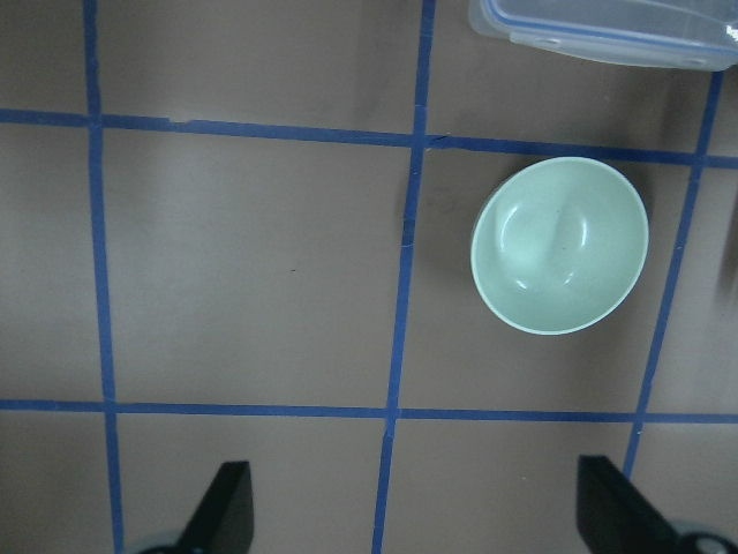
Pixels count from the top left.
(1) Give me the depth of point (270, 324).
[A] 31 inches
[B] 18 inches
[C] 53 inches
[D] 92 inches
Solution: [B]
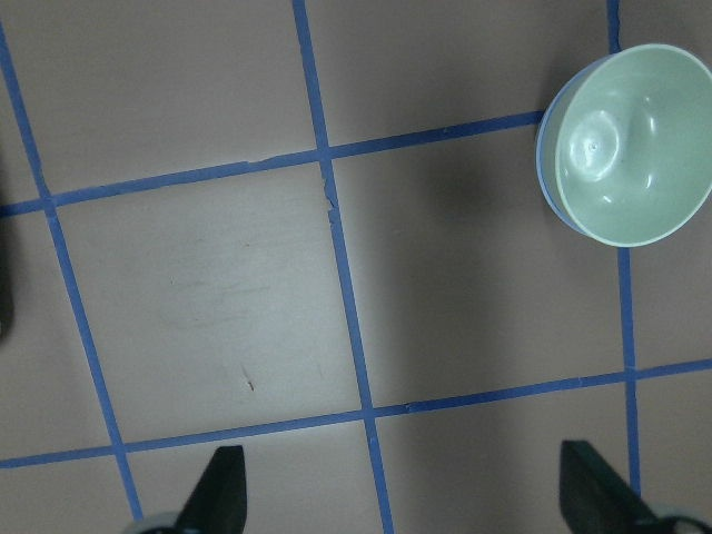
(2) Give me the depth of point (101, 135).
[A] 33 inches
[B] 17 inches
[C] 8 inches
Solution: [B]
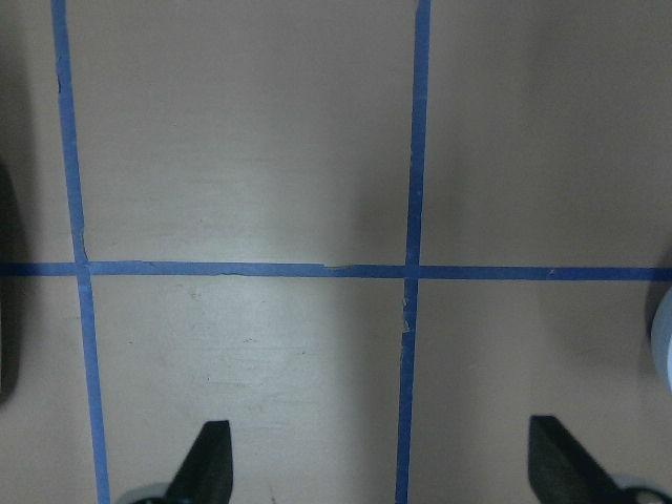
(3) Give me the depth of point (159, 205).
[A] 6 inches
[B] 9 inches
[C] 14 inches
Solution: [C]
